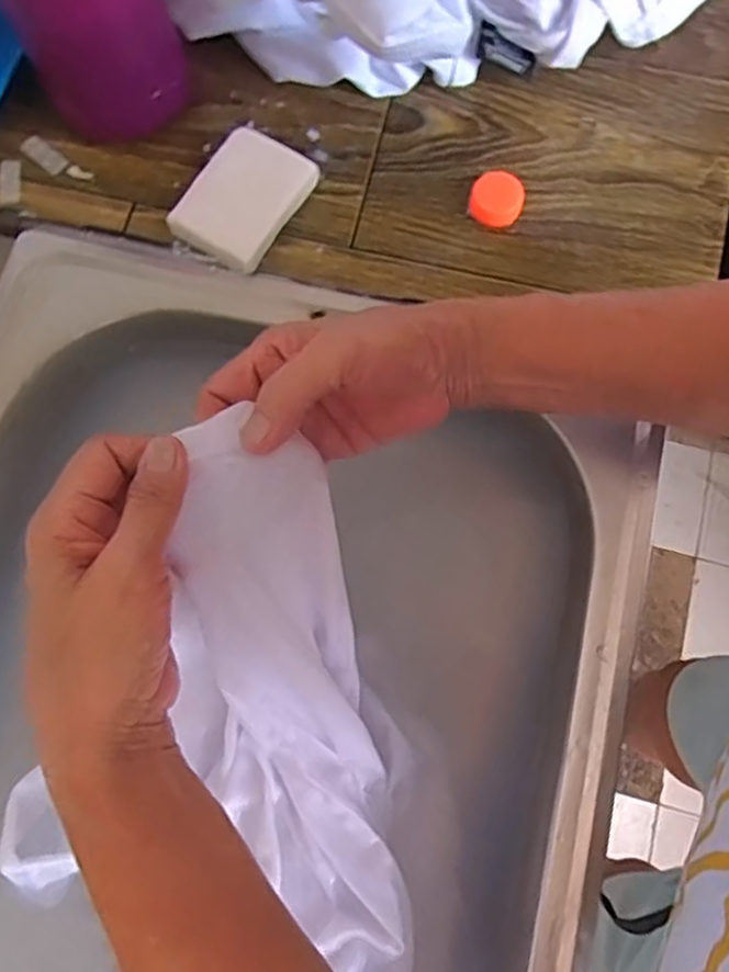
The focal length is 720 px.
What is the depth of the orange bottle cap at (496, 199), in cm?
43.9
